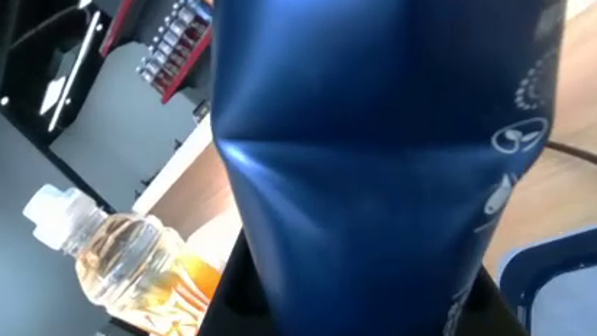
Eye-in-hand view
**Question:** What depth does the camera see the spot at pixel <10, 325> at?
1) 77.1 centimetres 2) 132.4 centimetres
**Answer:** 1

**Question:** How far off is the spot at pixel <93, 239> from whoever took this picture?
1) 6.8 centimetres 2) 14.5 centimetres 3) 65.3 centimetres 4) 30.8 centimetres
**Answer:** 4

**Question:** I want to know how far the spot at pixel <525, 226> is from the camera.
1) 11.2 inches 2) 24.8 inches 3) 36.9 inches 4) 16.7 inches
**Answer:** 1

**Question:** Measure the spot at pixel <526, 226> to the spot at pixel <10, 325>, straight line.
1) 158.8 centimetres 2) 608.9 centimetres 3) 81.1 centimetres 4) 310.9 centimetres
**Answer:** 3

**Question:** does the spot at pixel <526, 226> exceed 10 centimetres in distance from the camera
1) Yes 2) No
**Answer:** 1

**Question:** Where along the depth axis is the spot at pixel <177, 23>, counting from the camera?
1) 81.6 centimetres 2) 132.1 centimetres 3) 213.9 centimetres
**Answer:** 3

